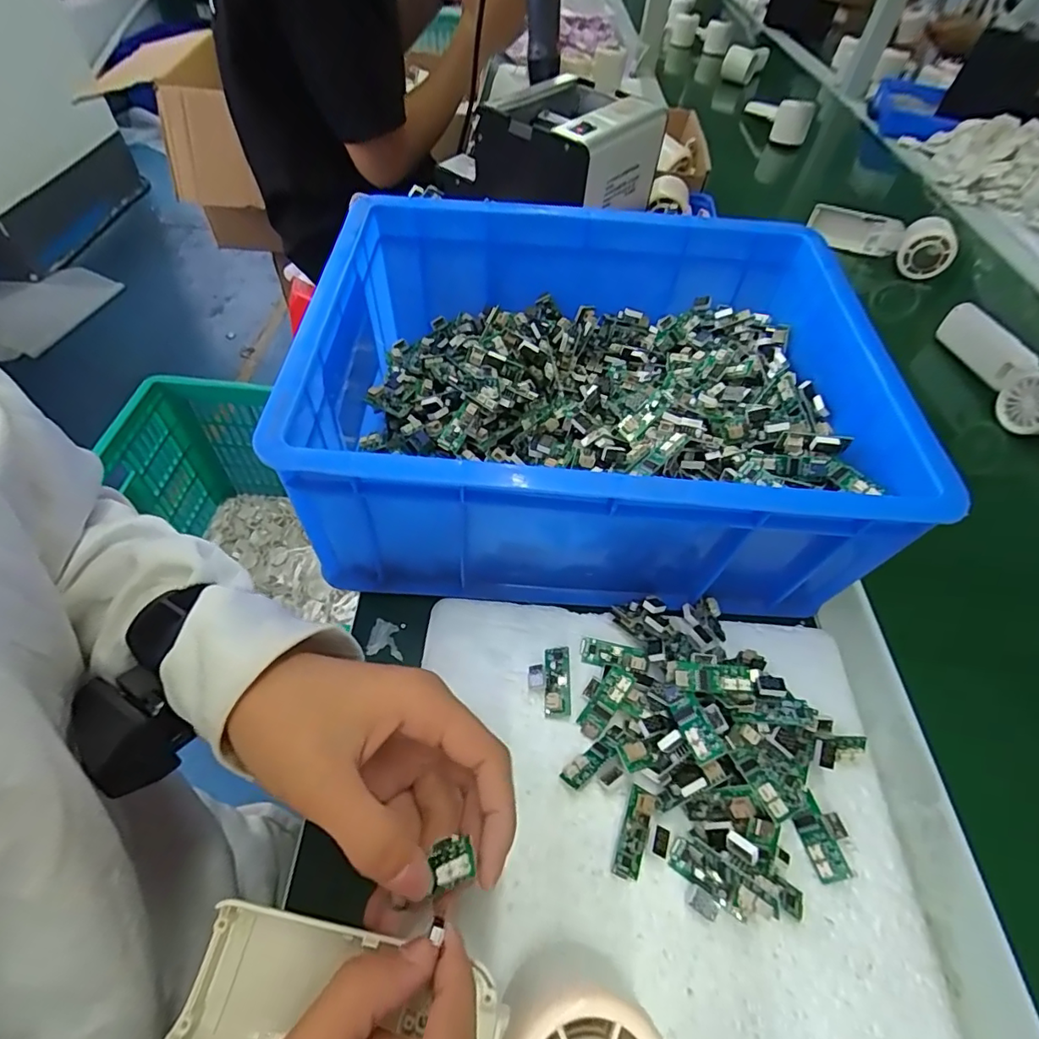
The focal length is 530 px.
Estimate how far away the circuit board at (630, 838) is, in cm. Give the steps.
Edges: (646, 790), (622, 879)
Real size: about 4.4 cm
Size in the image = sqrt((646 - 622)^2 + (879 - 790)^2) = 92 px
Distance from the camera = focal length * real size / size in the image = 530 * 4.4 / 92 = 25.3 cm
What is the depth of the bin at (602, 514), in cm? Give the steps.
Edges: (251, 438), (965, 487)
Real size: about 48.2 cm
Size in the image = sqrt((965 - 251)^2 + (487 - 438)^2) = 716 px
Distance from the camera = focal length * real size / size in the image = 530 * 48.2 / 716 = 35.7 cm
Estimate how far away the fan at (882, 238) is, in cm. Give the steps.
Edges: (807, 227), (959, 243)
Real size: about 19.3 cm
Size in the image = sqrt((959 - 807)^2 + (243 - 227)^2) = 153 px
Distance from the camera = focal length * real size / size in the image = 530 * 19.3 / 153 = 66.9 cm
